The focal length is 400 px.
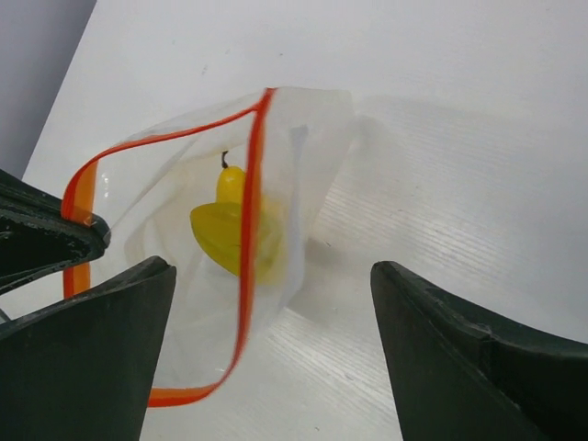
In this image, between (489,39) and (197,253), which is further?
(197,253)

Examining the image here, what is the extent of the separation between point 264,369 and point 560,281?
0.269 m

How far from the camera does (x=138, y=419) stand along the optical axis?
4.37 inches

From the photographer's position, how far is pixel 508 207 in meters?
0.329

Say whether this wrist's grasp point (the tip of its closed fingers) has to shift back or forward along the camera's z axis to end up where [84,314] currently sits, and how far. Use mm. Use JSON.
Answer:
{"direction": "back", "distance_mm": 64}

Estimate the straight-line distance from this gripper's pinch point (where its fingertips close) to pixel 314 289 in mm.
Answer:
244

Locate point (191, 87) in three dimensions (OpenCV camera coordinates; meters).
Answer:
(-0.128, -0.166, 0.489)

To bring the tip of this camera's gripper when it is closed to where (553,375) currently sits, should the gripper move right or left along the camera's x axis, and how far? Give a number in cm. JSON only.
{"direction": "right", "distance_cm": 4.3}

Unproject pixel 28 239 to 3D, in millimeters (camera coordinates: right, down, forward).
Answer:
(-117, 8, 169)

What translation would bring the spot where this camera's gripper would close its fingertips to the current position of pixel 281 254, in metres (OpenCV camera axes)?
(-0.004, 0.016, 0.247)

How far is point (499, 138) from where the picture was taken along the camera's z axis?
34.0cm

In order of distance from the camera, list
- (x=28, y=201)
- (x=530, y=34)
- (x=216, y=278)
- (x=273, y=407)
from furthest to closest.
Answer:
(x=216, y=278)
(x=273, y=407)
(x=530, y=34)
(x=28, y=201)

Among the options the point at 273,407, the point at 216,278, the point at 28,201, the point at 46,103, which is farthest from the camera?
the point at 46,103

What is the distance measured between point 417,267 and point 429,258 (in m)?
0.013

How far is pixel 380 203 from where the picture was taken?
1.222 feet

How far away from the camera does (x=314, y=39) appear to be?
42.6 centimetres

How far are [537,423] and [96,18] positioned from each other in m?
0.717

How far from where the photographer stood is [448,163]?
13.90 inches

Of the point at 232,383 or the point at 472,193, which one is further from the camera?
the point at 232,383

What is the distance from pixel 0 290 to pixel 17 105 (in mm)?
568

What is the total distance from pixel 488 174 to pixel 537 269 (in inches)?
3.36

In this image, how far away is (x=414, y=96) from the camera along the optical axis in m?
0.374

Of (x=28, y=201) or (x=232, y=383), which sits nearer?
(x=28, y=201)

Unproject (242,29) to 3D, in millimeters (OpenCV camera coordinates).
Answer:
(-63, -229, 470)

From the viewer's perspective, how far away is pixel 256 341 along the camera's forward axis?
1.321ft

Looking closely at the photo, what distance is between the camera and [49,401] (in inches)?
2.62

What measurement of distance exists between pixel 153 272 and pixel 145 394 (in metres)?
0.036
